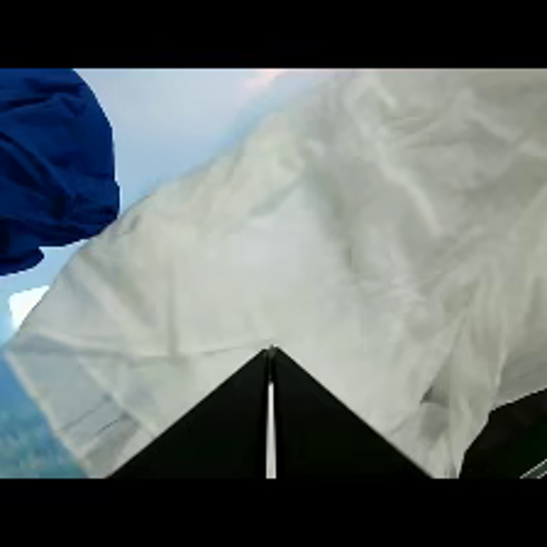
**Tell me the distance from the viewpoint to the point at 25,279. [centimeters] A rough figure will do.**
55 cm

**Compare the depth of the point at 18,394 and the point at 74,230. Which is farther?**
The point at 74,230

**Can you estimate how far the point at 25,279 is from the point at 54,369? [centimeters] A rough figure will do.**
10 cm

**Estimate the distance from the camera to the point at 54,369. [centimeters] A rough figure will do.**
51 cm

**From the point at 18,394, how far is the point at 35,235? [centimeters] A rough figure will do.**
15 cm

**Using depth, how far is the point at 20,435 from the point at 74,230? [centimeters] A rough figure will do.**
20 cm

